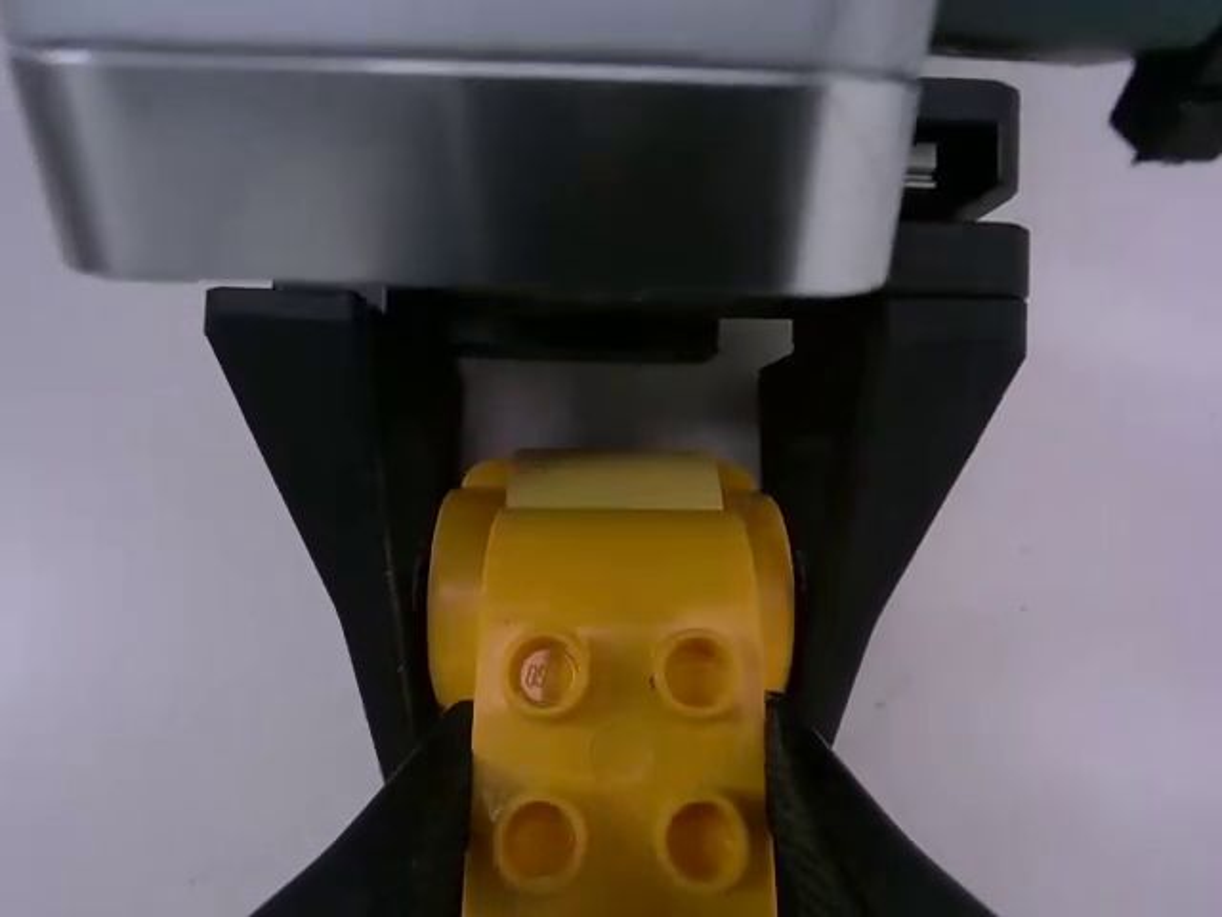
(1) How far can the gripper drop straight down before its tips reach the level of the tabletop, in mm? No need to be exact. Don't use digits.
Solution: Thirty-seven millimetres.
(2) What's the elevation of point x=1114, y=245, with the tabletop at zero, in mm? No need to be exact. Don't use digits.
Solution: Zero millimetres.
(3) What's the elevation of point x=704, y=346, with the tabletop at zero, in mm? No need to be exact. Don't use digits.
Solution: Sixteen millimetres.
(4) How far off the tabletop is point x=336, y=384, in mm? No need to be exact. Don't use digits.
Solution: Sixty millimetres.
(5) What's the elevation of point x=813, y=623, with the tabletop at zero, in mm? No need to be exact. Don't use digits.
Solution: Thirty-seven millimetres.
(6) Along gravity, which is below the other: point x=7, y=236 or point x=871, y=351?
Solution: Point x=7, y=236.
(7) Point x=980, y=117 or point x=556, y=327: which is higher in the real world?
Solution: Point x=980, y=117.
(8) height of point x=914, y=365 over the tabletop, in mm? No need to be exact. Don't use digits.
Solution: Sixty-three millimetres.
